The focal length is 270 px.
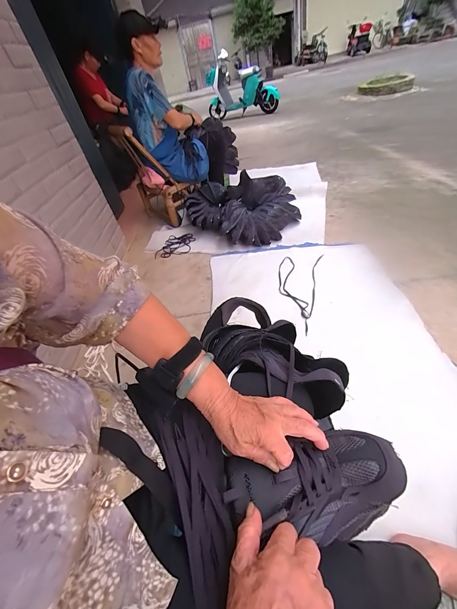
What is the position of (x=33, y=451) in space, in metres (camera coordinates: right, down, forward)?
(-0.117, 0.089, 0.162)

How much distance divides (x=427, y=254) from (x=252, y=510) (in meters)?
1.345

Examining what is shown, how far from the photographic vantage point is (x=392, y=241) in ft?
4.356

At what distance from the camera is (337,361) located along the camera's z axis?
49.1cm

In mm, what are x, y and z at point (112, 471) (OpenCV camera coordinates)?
(-115, 165, 265)

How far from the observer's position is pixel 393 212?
4.969 ft

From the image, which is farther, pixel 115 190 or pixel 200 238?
pixel 115 190

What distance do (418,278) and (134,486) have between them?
1235 millimetres

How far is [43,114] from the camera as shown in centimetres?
108.5

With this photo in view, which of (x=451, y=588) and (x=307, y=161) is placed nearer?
(x=451, y=588)

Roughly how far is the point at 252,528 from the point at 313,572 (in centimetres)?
6.0

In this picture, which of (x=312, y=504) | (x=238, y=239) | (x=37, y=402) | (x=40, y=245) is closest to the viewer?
(x=37, y=402)

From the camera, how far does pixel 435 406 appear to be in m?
0.711

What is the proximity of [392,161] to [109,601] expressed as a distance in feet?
9.028

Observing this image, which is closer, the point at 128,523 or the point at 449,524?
the point at 128,523

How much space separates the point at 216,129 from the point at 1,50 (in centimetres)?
99.9

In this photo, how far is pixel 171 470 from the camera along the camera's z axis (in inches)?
13.22

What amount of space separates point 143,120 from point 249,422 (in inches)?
66.40

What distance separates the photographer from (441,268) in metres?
1.128

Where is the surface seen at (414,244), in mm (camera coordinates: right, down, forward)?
(883, -285, 1277)

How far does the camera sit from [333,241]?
140.2cm

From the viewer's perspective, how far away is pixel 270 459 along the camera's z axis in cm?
32.0

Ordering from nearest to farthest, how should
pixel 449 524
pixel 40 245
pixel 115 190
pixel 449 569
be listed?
pixel 40 245
pixel 449 569
pixel 449 524
pixel 115 190
